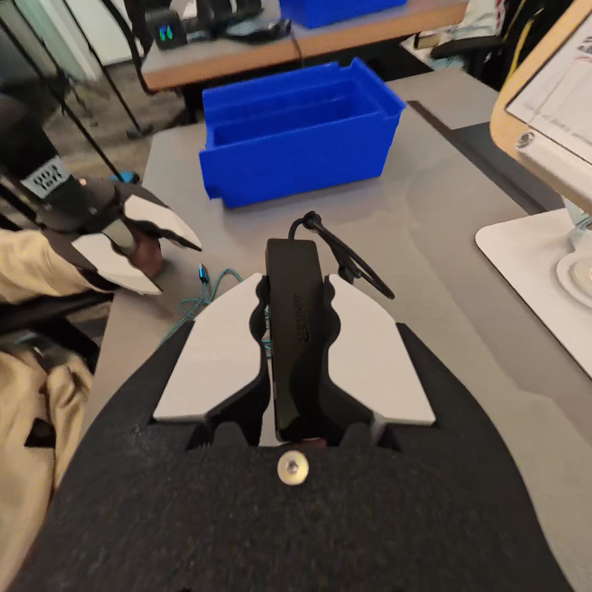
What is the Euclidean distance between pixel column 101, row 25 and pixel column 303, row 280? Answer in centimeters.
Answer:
roughly 508.9 centimeters
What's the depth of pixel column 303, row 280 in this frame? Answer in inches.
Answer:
roughly 5.6 inches
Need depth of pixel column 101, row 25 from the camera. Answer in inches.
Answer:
roughly 121.8 inches
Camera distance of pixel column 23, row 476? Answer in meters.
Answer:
roughly 0.292 meters
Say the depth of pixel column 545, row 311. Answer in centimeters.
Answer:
roughly 25.9 centimeters
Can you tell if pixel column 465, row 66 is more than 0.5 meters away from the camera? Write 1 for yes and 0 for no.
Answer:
1
